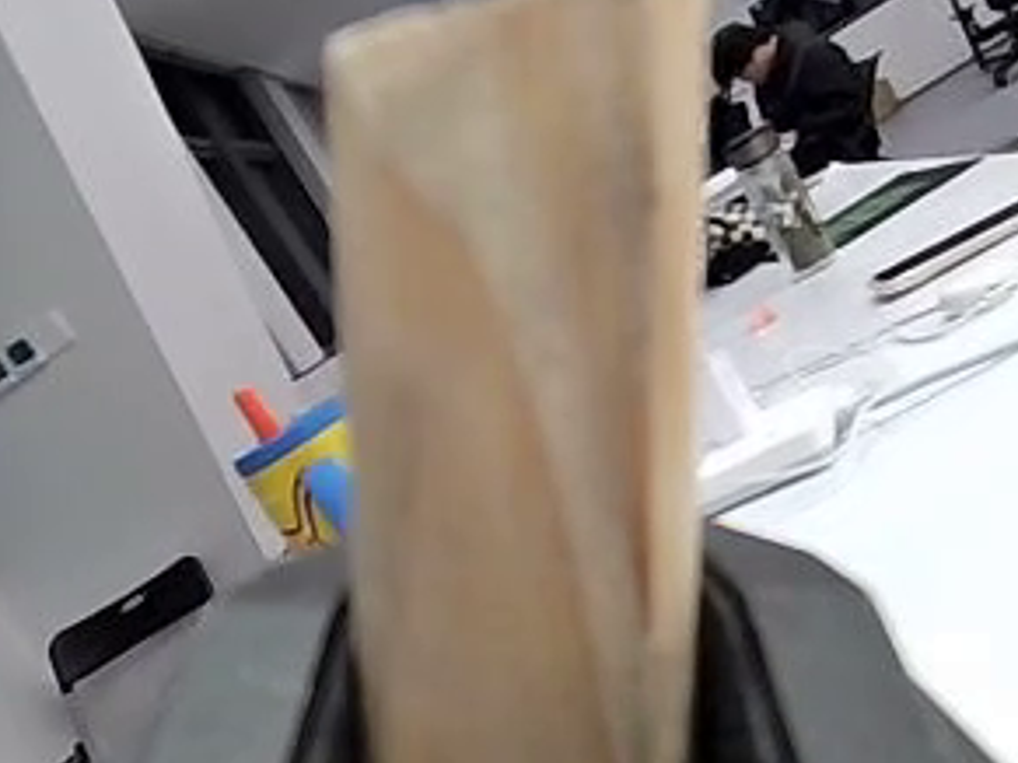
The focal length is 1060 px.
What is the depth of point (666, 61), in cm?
6.5
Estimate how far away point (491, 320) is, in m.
0.066
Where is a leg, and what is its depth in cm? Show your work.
Pixel: (515, 218)
Edge pixels: (351, 633), (694, 633)
Size in the image = 694 - 351 = 343 px
Actual size ≈ 2.2 cm
Depth = focal length · actual size / size in the image = 1060 · 2.2 / 343 = 6.8 cm
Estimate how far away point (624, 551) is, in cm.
6.7
